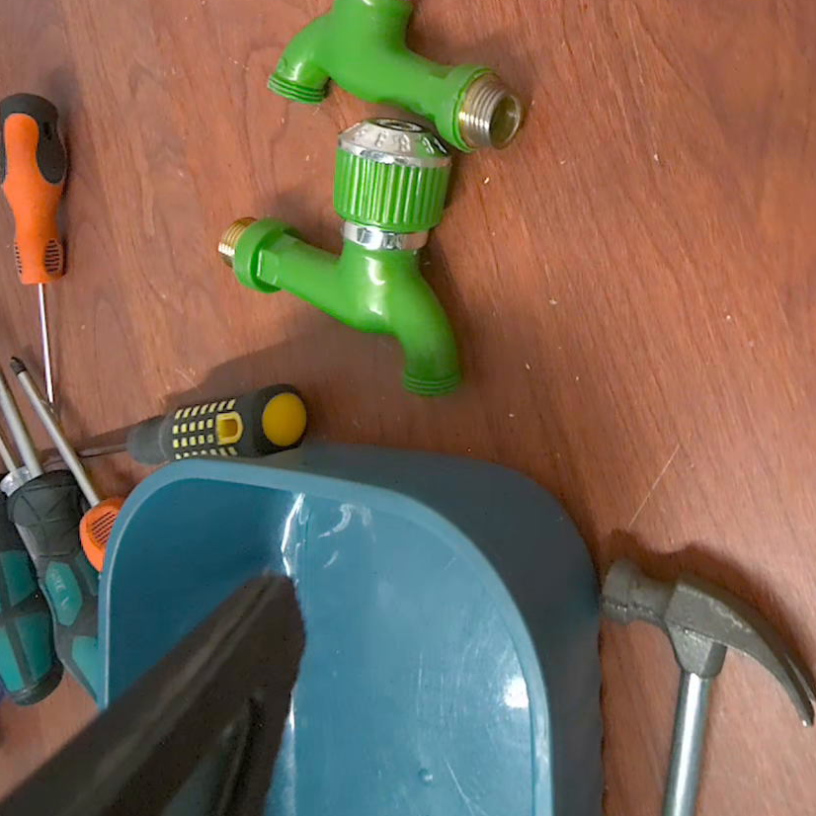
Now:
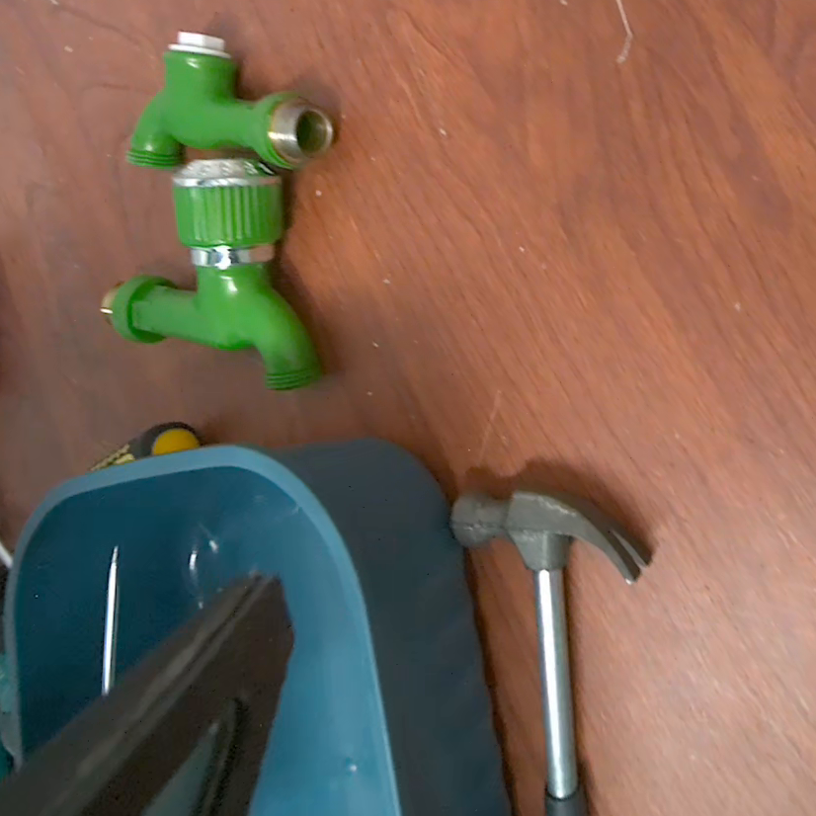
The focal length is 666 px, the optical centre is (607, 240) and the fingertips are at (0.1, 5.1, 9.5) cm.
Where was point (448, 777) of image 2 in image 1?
out of view
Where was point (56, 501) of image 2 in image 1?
[174, 477]
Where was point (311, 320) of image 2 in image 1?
[457, 320]
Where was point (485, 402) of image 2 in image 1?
[649, 466]
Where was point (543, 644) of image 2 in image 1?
[678, 740]
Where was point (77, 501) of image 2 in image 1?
[199, 485]
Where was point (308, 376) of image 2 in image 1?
[450, 385]
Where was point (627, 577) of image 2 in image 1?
[799, 713]
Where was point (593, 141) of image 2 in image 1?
out of view
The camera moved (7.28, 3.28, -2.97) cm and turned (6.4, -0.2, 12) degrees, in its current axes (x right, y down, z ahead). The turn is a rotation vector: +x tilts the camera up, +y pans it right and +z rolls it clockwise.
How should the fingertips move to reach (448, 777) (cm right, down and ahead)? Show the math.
In image 1: out of view, so can't triangulate
Depth ≈ 19.0 cm
Right of the camera ≈ -4.5 cm
Down from the camera ≈ 14.3 cm
Offset = (right, down, depth) − fingertips = (-4.5, 14.3, 19.0) − (0.1, 5.1, 9.5) = (-4.6, 9.2, 9.5) cm
Would the fingertips close on that exact spot? no
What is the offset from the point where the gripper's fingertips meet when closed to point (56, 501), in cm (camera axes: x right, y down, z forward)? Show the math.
In image 1: (174, 477)
Lens distortion: small
Without the rotation = (174, 477) rotated by (-6.4, 0.2, -12) degrees = (223, 655)
Disparity in x = 223 − 56 = 167 px
Pixels from centre = 223 − 607 = -384 px
Depth = (focal length × move right − pixels from centre × move ahead) ÷ disparity = (666 × 7.28 − (-384) × (-2.97)) ÷ 167 = (4848.48 − 1140.48) ÷ 167 = 3708 ÷ 167 = 22.2 cm
Right of the camera ≈ -18.4 cm
Down from the camera ≈ 8.1 cm
Offset = (right, down, depth) − fingertips = (-18.4, 8.1, 22.2) − (0.1, 5.1, 9.5) = (-18.5, 3.0, 12.7) cm
Would the fingertips close on that exact spot? no
